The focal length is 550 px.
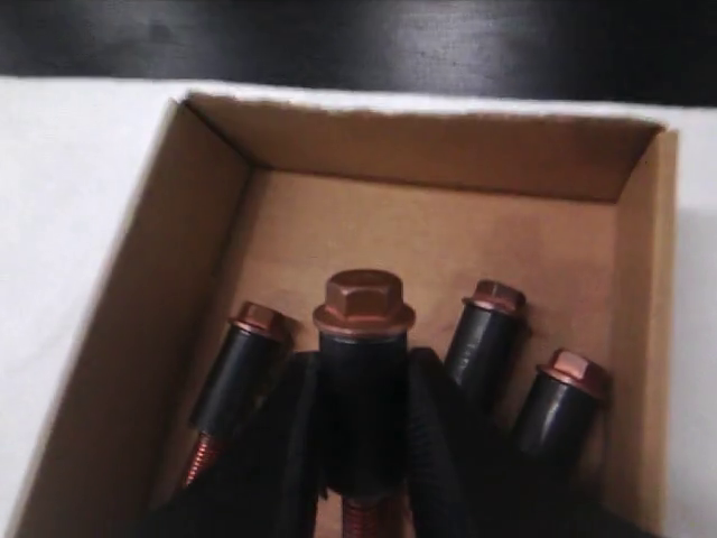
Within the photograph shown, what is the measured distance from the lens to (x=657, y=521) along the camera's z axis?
4.66 inches

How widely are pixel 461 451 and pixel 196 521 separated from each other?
0.036m

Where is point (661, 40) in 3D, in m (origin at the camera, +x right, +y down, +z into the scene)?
(0.118, -0.081, 0.220)

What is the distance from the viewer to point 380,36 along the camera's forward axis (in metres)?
0.252

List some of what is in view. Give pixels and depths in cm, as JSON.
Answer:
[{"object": "cardboard box", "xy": [213, 235], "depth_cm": 21.5}]

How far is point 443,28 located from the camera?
245 millimetres

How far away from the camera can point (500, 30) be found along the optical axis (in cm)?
23.8

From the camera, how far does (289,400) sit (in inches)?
3.68

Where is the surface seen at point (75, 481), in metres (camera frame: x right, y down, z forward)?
(-0.087, 0.072, 0.169)

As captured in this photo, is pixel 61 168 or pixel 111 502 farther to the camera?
pixel 61 168

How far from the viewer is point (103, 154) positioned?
0.261 metres

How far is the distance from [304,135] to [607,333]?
0.405ft

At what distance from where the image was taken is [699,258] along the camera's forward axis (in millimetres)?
181

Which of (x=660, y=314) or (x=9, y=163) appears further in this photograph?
(x=9, y=163)

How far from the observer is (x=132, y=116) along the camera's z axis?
26.8 cm

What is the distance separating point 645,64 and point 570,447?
0.150 m

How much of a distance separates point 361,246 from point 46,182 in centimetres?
16.1

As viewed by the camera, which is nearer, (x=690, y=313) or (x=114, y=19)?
(x=690, y=313)
